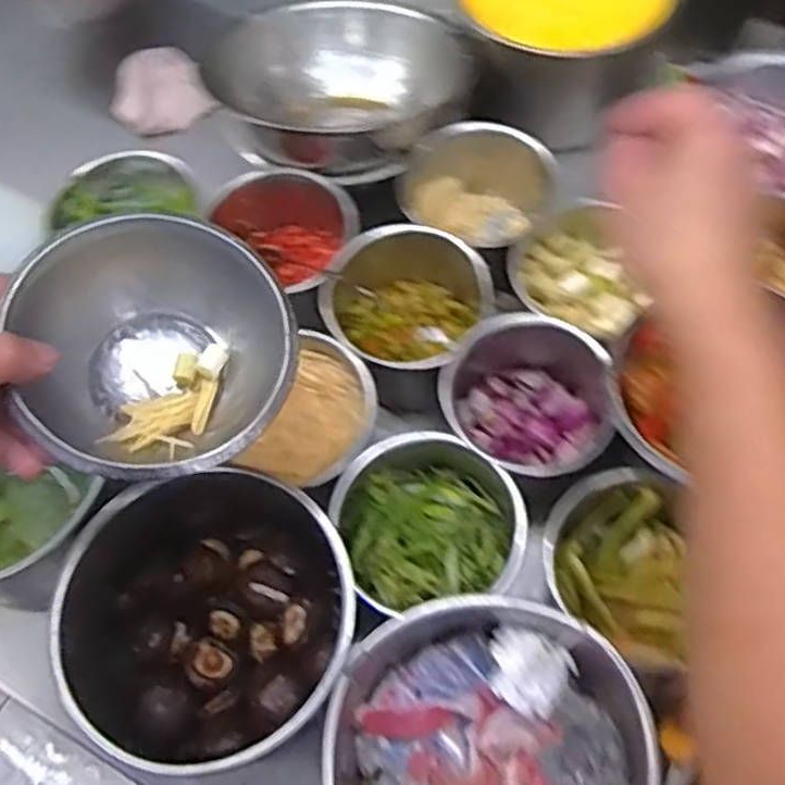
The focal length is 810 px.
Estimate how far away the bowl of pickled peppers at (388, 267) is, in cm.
63.1
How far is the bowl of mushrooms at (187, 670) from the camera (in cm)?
50.2
